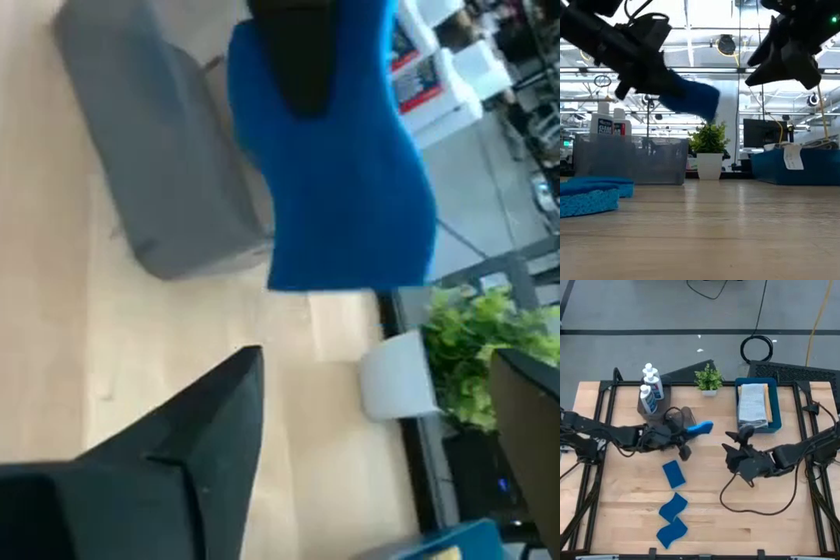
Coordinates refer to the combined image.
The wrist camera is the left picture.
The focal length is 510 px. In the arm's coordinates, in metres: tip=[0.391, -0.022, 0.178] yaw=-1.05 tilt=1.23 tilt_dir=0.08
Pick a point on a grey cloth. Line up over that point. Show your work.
Grey cloth: pixel (157, 148)
Going straight down, the gripper lands at: (24, 504)
Error right in the picture: about -0.018 m, ignoring height (the point only appears right of the landing spot because of the viewpoint)
Error up in the picture: about 0.162 m
Picture right, in the arm's axes = (cos(yaw), sin(yaw)) = (cos(-1.05), sin(-1.05)) = (0.498, -0.867)
Picture up, in the arm's axes = (-sin(yaw), cos(yaw)) = (0.867, 0.498)
Move = error right * picture right + error up * picture up = -0.018 * (0.498, -0.867) + 0.162 * (0.867, 0.498) = (0.131, 0.096) m
Target = tip + move = (0.391, -0.022) + (0.131, 0.096) = (0.522, 0.074) m
Length of the move = sqrt(0.131^2 + 0.096^2) = 0.162 m
Lined up before moving (within 0.02 m)? 0.162 >= 0.02, so no
